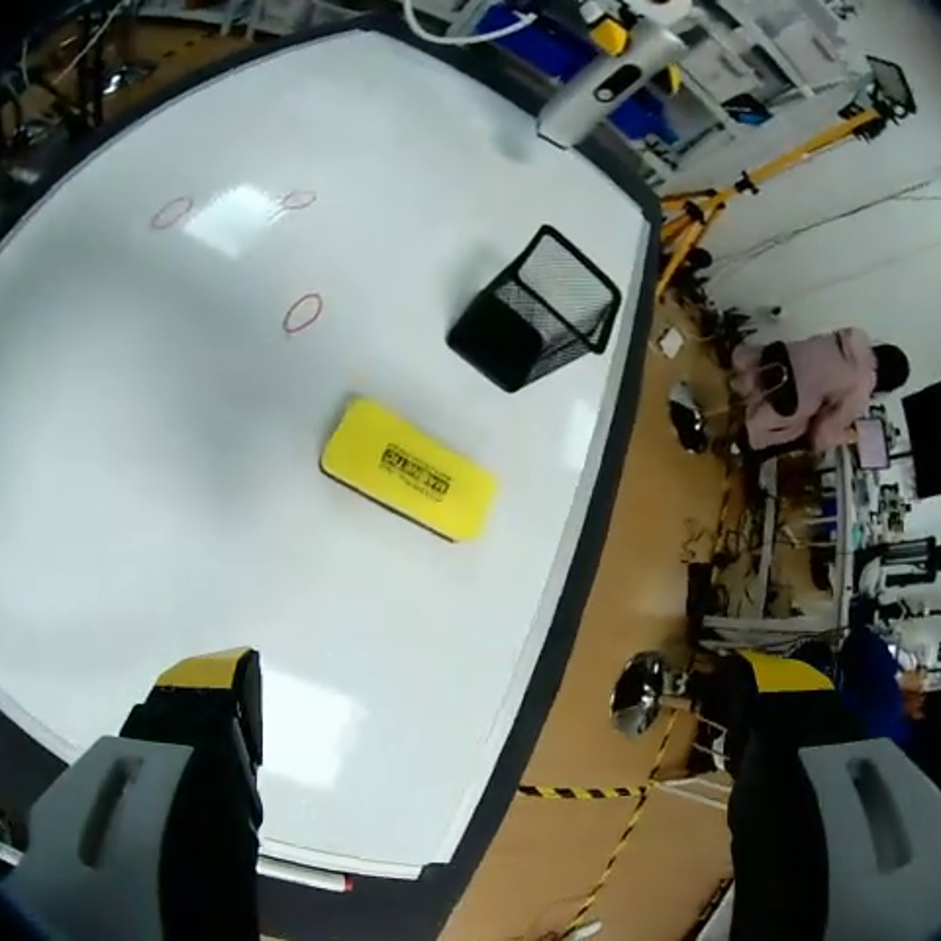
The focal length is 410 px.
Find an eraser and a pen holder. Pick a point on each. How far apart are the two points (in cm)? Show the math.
Eraser: pixel (410, 467), depth ≈ 24.5 cm
Pen holder: pixel (538, 306), depth ≈ 23.1 cm
Offset across the image ≈ 12.3 cm
Depth offset = 24.5 - 23.1 = 1.4 cm
Straight-line distance = sqrt(offset across the image^2 + depth offset^2) = sqrt(12.3^2 + 1.4^2) = 12.4 cm
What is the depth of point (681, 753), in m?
1.569
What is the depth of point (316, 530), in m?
0.233
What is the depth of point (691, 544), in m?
1.759
